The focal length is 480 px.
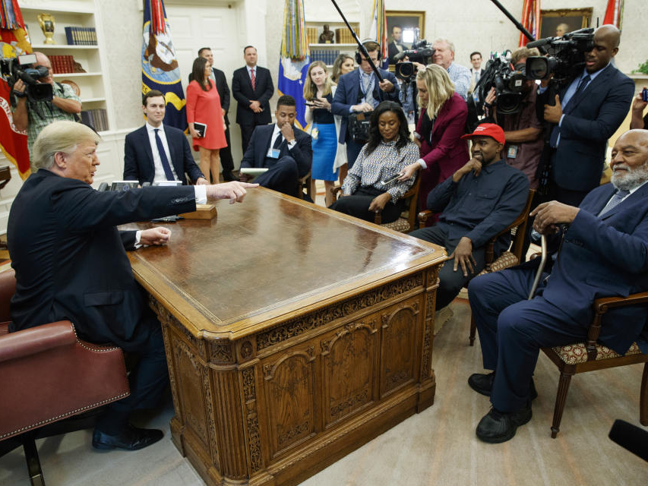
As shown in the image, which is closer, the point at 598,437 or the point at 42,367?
the point at 42,367

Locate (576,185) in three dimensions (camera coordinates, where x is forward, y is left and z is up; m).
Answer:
(3.00, -1.58, 0.36)

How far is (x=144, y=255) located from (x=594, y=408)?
7.22ft

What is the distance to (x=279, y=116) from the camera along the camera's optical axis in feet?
12.5

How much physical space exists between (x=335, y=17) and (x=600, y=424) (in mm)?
6870

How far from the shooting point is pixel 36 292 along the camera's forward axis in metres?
1.81

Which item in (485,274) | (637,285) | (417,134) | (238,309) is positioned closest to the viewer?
(238,309)

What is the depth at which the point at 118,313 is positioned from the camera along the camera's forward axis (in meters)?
1.90

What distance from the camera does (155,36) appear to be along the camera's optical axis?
19.0ft

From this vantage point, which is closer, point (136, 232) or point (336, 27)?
point (136, 232)

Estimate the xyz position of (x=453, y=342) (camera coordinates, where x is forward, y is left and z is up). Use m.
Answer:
(2.87, -0.77, -0.59)

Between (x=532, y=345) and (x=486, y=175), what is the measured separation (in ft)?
3.68

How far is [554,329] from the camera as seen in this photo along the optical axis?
1.98 meters

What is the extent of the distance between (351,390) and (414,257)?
61 centimetres

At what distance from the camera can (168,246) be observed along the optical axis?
225 centimetres

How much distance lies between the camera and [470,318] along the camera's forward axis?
312cm

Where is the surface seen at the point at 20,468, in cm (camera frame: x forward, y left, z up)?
(201, 126, -94)

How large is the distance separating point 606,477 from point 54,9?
20.3ft

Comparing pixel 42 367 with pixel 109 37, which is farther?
pixel 109 37

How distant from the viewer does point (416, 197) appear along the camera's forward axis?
3401 mm

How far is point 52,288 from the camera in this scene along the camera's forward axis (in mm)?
1812

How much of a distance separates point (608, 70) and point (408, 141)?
1262 mm

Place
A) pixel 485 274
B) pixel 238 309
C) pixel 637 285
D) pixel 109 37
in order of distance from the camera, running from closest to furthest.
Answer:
1. pixel 238 309
2. pixel 637 285
3. pixel 485 274
4. pixel 109 37
